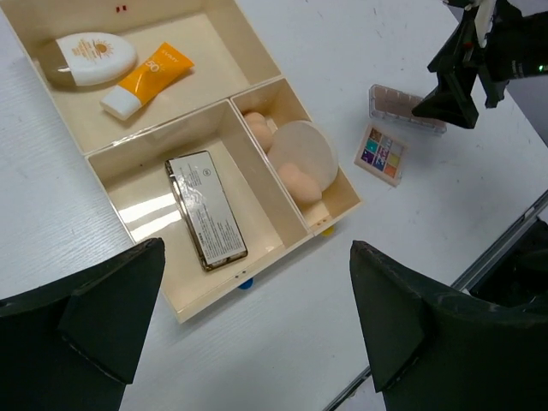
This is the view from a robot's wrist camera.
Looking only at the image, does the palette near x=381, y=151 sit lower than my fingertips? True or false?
False.

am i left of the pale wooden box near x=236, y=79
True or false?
False.

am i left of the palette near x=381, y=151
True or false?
True.

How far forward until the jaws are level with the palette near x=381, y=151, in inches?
11.0 in.

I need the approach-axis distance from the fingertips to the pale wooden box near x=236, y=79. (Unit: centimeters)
32.1 cm.

